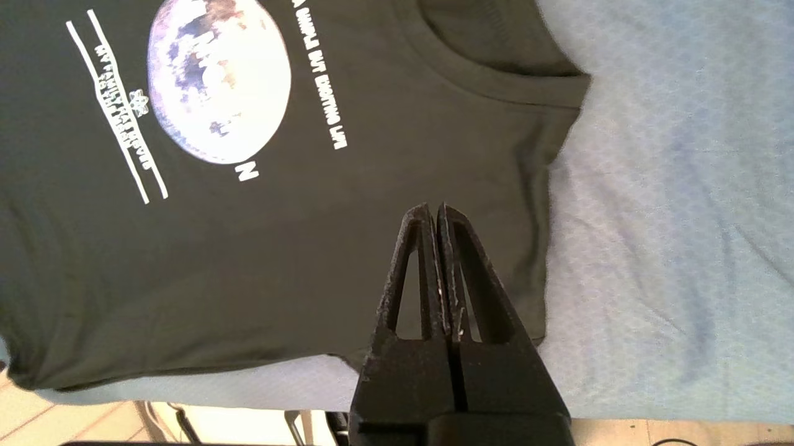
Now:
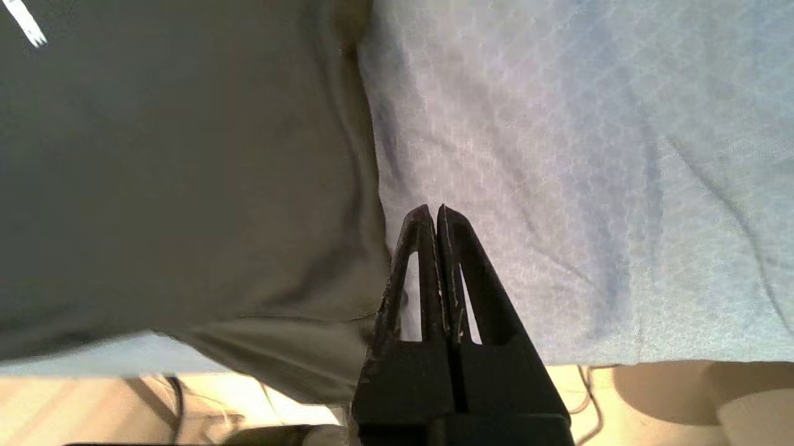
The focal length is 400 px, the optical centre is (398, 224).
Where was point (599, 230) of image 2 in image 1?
[690, 289]
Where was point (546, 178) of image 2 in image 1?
[653, 251]
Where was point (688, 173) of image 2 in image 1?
[751, 251]
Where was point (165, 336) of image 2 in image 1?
[336, 356]
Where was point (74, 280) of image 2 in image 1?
[281, 305]
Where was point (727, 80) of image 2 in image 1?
[770, 196]
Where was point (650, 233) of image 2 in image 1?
[728, 293]
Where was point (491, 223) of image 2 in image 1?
[613, 280]
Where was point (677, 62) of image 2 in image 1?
[738, 185]
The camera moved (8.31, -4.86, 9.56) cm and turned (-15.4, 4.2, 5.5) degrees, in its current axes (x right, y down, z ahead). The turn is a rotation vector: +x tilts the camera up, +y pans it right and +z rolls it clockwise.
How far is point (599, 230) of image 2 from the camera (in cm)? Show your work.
Same point in image 1: (690, 289)
Lens distortion: small
Corrected for the turn = (690, 289) rotated by (15.4, -4.2, -5.5) degrees = (647, 155)
Shift in y = 155 - 230 = -75 px
Pixels from centre = 155 - 224 = -69 px
Depth = (focal length * move down - pixels from centre * move ahead) / shift = (400 * (-4.86) - (-69) * 9.56) / (-75) = (-1944 - (-659.64)) / (-75) = -1284.36 / (-75) = 17.1 cm
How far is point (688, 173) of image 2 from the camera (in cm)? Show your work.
Same point in image 1: (751, 251)
Lens distortion: small
Corrected for the turn = (751, 251) rotated by (15.4, -4.2, -5.5) degrees = (707, 112)
Shift in y = 112 - 173 = -61 px
Pixels from centre = 112 - 224 = -112 px
Depth = (focal length * move down - pixels from centre * move ahead) / shift = (400 * (-4.86) - (-112) * 9.56) / (-61) = (-1944 - (-1070.72)) / (-61) = -873.28 / (-61) = 14.3 cm
